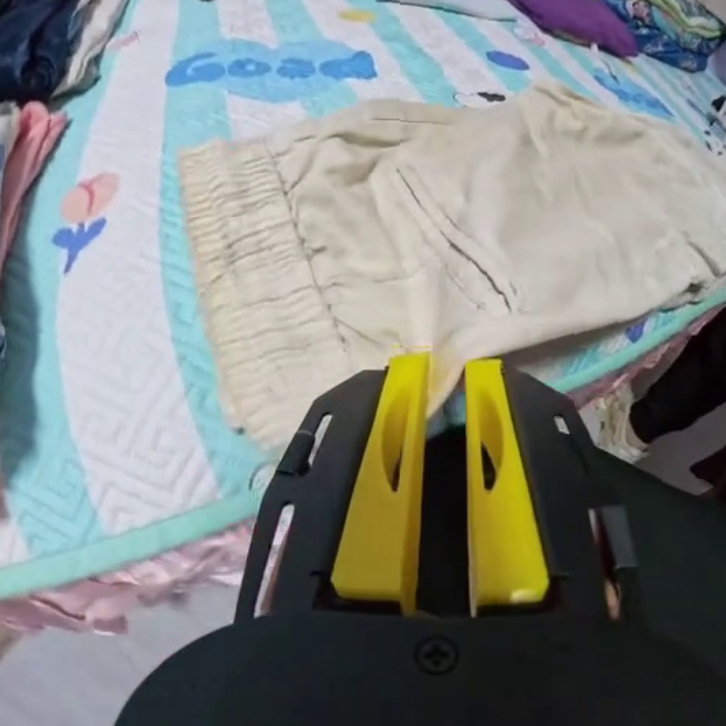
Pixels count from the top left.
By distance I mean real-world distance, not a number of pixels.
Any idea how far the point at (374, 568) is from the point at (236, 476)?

about 0.174 meters

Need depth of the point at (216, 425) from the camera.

about 0.218 meters

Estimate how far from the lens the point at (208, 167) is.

about 0.269 meters

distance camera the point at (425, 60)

about 0.412 meters

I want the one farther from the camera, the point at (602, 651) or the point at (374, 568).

the point at (374, 568)

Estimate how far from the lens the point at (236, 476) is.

about 0.219 meters

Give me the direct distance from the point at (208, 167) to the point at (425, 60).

about 0.347 meters

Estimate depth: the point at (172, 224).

about 0.248 meters

